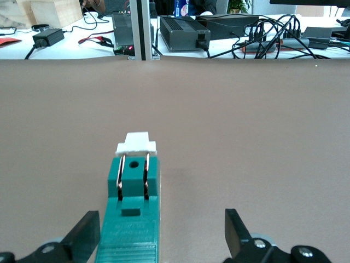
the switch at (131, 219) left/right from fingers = left: 0.9 inches
